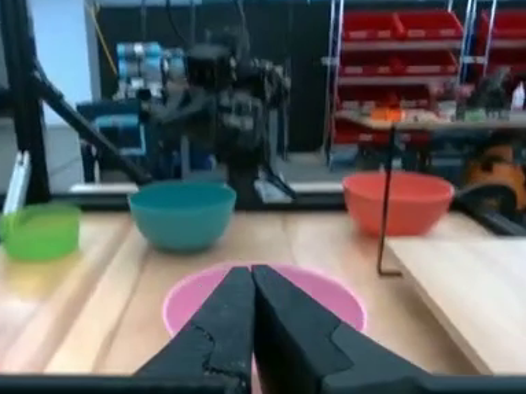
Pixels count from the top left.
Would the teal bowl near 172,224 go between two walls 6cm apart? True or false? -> false
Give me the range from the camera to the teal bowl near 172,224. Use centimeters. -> Estimated at 56.7cm.
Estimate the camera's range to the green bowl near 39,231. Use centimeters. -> It's roughly 60.7cm from the lens.
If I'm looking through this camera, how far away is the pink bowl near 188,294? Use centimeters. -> It's 36.8cm away.
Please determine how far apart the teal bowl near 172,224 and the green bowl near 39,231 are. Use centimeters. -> ~19.1cm
